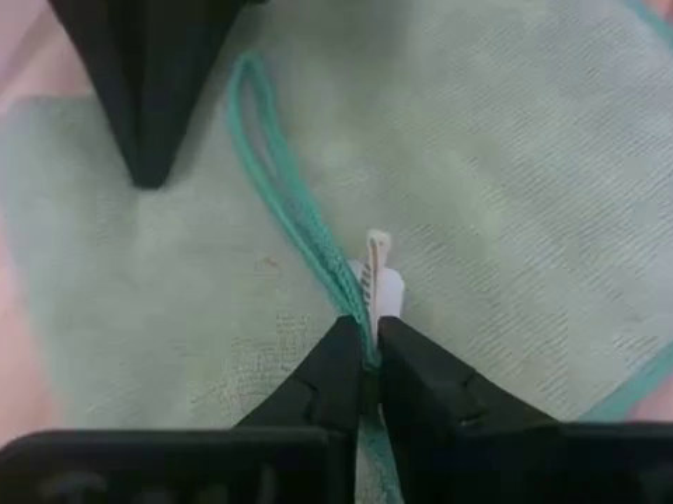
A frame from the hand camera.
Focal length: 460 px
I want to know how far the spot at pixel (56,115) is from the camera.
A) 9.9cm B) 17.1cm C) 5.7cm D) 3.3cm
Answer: B
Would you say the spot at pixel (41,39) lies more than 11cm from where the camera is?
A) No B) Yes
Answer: B
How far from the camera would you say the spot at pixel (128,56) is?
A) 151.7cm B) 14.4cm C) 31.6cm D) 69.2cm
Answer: B
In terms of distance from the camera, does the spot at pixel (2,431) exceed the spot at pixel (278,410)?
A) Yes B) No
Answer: A
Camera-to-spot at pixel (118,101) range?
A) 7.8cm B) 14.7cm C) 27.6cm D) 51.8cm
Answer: B
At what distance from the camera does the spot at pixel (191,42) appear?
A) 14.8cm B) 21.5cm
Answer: A
